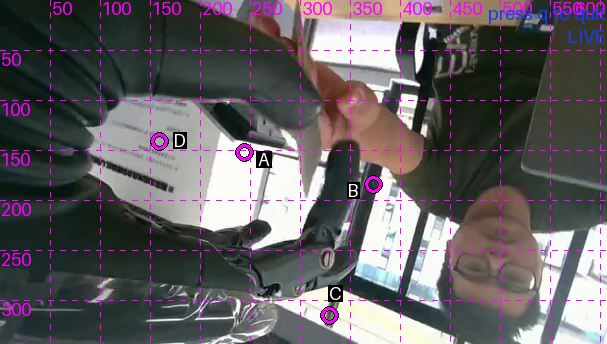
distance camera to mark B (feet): 10.8
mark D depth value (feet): 10.6
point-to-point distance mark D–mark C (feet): 8.7
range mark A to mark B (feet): 4.7
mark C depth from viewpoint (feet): 11.3
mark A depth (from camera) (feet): 11.3
